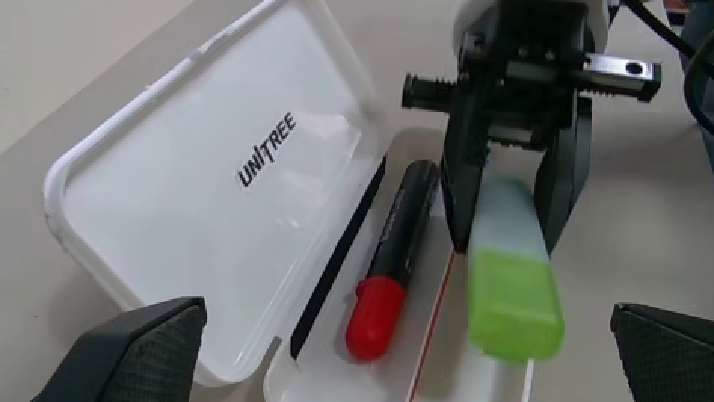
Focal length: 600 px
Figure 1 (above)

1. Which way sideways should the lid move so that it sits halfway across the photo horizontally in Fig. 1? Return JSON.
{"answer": "right"}
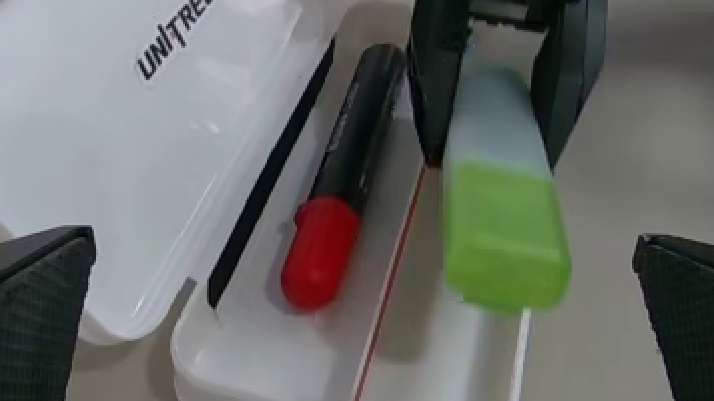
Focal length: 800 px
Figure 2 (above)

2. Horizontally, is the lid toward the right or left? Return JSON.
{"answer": "left"}
